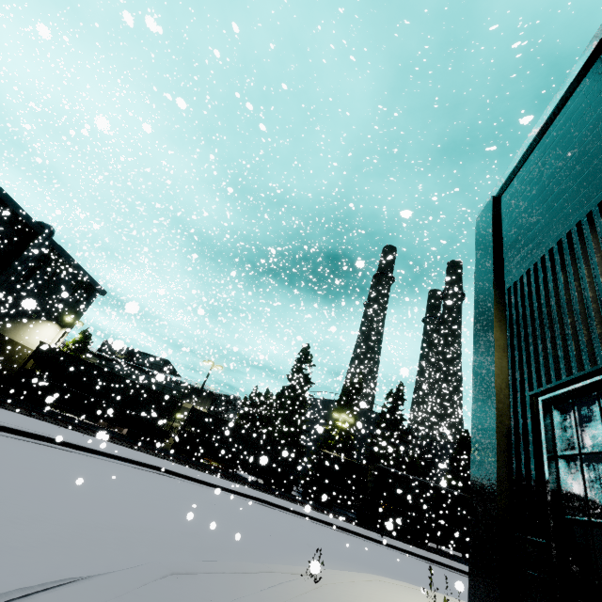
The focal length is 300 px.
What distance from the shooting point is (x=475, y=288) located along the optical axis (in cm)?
600

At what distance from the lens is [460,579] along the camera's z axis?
16203 mm

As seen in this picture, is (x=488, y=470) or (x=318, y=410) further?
(x=318, y=410)

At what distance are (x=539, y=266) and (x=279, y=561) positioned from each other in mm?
8460

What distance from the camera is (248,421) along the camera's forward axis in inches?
1537

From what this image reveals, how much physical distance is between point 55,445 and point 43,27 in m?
13.4

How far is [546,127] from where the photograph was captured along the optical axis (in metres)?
5.21

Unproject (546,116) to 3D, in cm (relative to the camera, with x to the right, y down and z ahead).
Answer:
(418, -314, 511)

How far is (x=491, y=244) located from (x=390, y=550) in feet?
68.0

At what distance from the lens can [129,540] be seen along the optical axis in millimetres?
5191

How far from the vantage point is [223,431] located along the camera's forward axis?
29141mm

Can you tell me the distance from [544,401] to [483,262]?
306 cm

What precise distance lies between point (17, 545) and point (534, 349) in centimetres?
703

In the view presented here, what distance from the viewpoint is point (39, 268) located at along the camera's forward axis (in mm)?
34312

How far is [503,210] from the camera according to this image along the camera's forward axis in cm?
614

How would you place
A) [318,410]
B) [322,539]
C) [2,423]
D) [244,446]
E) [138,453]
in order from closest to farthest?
[2,423]
[322,539]
[138,453]
[244,446]
[318,410]

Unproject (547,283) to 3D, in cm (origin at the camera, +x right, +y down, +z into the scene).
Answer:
(337, -24, 411)

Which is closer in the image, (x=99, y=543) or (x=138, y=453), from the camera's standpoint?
(x=99, y=543)

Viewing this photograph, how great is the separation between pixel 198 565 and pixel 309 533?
1150cm

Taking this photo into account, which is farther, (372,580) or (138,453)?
(138,453)

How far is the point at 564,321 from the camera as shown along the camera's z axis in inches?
142

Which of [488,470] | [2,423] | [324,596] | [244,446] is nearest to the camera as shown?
[488,470]

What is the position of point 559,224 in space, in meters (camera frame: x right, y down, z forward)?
(3.61, -1.07, 4.21)
